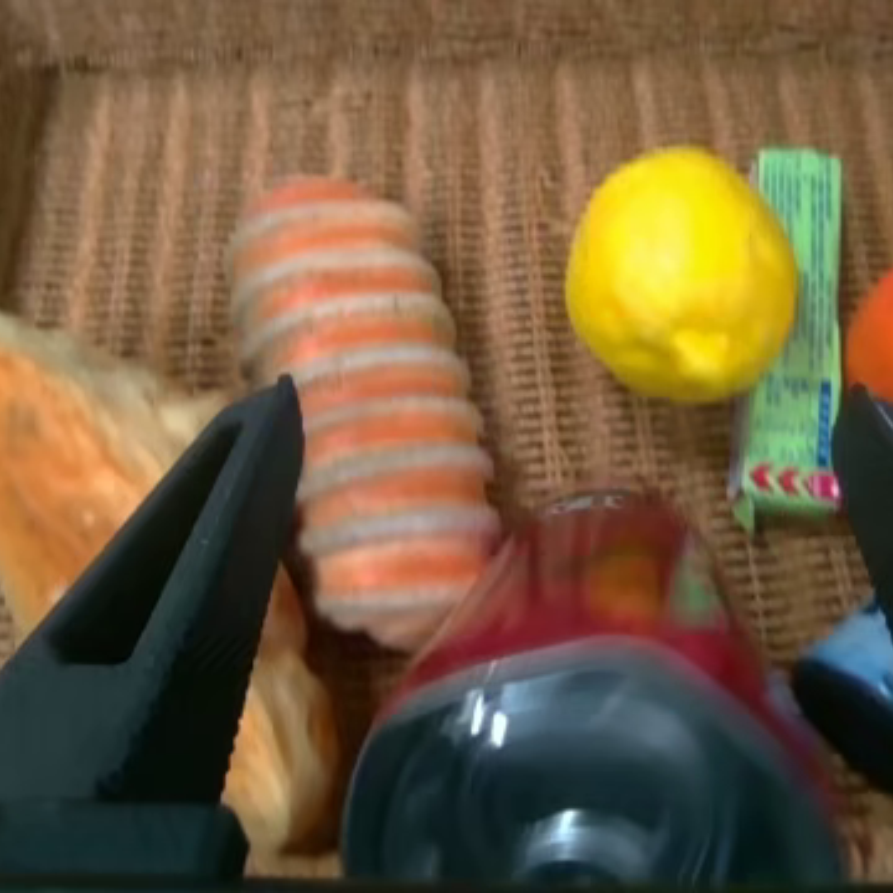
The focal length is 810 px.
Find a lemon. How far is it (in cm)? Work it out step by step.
Location: (685, 269)
Opposite edges: (595, 193), (767, 365)
Span in the image = sqrt((767 - 595)**2 + (365 - 193)**2) = 243 px
Real span ~ 6.9 cm
Depth = focal length * real span / span in the image = 810 * 6.9 / 243 = 23.0 cm
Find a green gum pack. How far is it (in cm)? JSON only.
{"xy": [785, 482], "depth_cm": 23.7}
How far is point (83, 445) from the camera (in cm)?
18.7
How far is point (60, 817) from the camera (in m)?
0.064
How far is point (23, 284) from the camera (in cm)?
27.7
